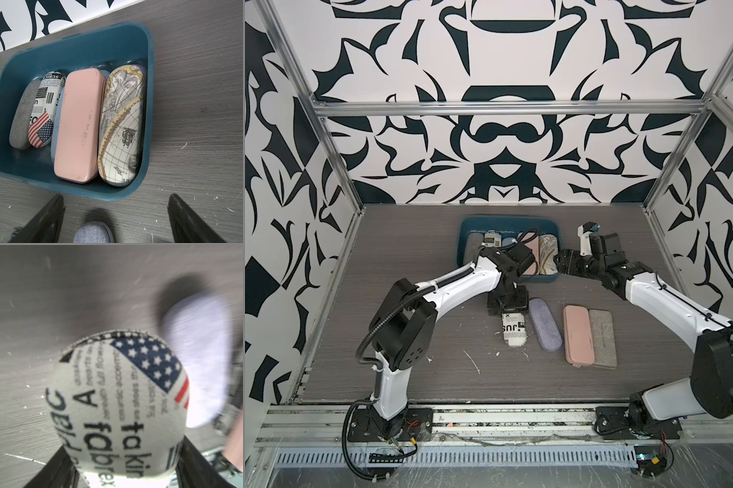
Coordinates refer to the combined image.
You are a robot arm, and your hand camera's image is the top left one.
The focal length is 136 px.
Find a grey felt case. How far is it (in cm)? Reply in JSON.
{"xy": [21, 117], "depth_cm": 30.4}
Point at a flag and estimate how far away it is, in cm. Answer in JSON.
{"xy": [41, 130], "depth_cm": 27.4}
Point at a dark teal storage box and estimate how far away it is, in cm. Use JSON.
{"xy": [78, 48], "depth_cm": 27.1}
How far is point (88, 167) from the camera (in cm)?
19.0
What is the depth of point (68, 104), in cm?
22.0
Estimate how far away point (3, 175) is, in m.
0.241
